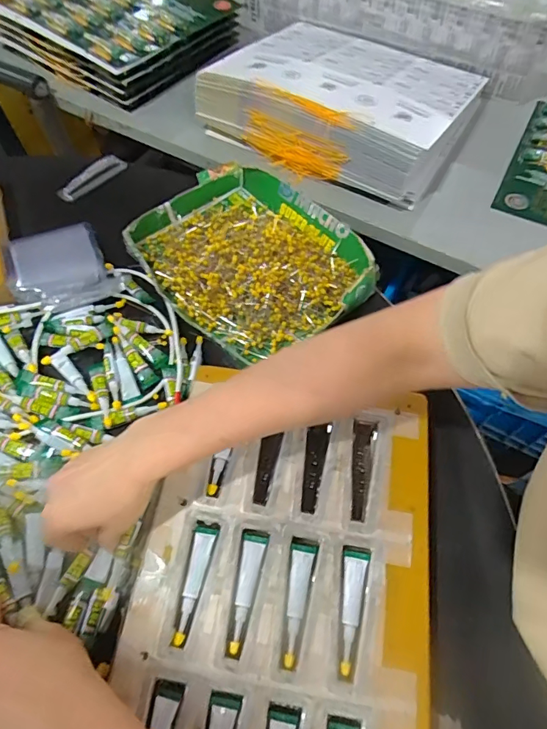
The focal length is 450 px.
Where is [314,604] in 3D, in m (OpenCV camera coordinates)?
(0.032, 0.184, 0.347)

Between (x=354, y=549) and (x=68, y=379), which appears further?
(x=68, y=379)

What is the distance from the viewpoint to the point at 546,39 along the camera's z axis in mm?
677

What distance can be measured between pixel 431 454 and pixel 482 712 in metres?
0.207

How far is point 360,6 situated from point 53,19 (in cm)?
47.8

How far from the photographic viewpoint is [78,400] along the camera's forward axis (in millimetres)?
464

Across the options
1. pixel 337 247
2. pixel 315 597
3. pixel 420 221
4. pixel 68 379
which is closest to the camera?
pixel 315 597

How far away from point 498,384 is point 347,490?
16.5 cm

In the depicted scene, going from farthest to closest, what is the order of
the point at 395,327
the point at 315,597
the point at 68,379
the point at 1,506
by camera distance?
the point at 68,379 > the point at 1,506 > the point at 315,597 > the point at 395,327

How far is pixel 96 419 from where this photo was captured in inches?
17.81

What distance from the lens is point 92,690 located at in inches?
11.04

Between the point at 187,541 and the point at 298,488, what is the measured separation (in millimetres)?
101

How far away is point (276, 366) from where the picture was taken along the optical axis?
12.69 inches

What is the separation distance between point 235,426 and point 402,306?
5.83 inches

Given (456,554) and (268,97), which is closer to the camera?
(456,554)

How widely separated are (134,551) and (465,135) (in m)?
0.756

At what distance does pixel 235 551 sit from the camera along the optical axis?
36.7 cm

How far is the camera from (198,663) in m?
0.328

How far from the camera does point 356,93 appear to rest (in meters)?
0.598

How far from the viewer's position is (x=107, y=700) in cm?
27.7

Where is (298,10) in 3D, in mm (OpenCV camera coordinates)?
(42, -582, 742)

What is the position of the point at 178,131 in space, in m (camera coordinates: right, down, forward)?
(-0.140, -0.344, 0.668)

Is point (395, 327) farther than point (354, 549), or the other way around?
point (354, 549)
